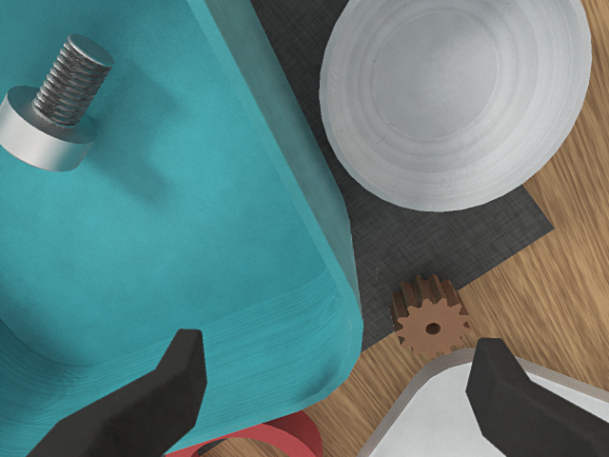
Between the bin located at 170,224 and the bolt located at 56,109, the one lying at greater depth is the bin.
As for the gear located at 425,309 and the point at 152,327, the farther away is the point at 152,327.
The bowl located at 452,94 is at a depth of 21.3 cm.
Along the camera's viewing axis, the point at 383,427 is 30.8 cm out.
